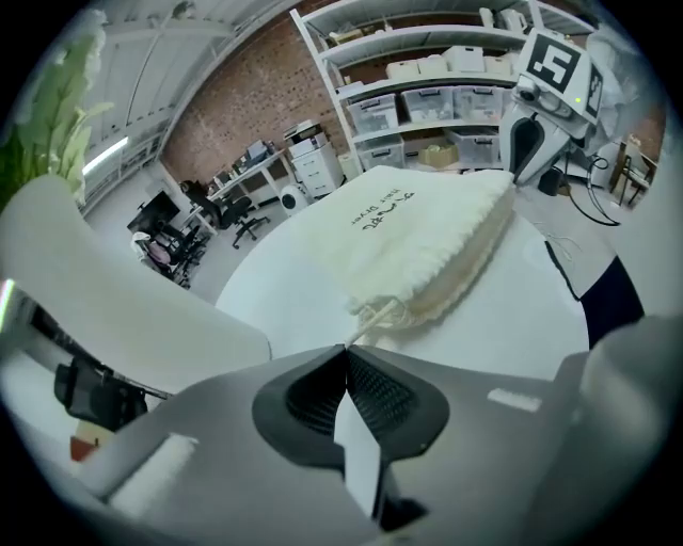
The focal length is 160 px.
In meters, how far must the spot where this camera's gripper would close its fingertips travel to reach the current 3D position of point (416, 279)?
0.070

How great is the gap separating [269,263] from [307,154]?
1.876 metres

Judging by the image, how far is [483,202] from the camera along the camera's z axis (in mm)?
141

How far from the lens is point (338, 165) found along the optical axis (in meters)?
1.939

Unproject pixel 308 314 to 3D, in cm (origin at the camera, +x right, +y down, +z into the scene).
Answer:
(-3.9, 4.8, 16.7)

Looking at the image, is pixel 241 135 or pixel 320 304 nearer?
pixel 320 304

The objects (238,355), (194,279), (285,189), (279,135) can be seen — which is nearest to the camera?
(238,355)

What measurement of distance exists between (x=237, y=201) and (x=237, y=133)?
3.893ft

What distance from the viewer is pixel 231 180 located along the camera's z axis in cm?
214.5

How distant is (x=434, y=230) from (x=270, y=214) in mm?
2670

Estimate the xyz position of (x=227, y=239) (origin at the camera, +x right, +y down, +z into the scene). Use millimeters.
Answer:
(-2121, -540, 2533)

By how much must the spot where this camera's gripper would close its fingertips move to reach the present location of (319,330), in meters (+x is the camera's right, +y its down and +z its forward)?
(-0.033, 0.007, 0.042)

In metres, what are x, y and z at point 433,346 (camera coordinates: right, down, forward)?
(0.069, 0.060, 0.110)

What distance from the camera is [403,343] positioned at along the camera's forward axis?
0.417 ft

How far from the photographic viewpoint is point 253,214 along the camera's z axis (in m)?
2.738

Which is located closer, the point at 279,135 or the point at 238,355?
the point at 238,355

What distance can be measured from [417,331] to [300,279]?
0.146m

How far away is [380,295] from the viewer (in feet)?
0.429

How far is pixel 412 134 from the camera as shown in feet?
4.950

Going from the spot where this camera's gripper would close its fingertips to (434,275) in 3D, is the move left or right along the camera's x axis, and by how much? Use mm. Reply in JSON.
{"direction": "right", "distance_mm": 68}

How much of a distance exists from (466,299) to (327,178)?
2033mm

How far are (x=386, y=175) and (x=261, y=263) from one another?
0.872 feet

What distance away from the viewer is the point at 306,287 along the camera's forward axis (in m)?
0.190

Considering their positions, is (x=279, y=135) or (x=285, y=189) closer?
(x=285, y=189)

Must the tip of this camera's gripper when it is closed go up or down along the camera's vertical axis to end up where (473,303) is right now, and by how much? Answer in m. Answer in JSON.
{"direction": "up", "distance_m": 0.024}

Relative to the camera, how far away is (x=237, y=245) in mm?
2045

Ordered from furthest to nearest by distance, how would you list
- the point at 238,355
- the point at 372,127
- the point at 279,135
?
the point at 279,135 → the point at 372,127 → the point at 238,355
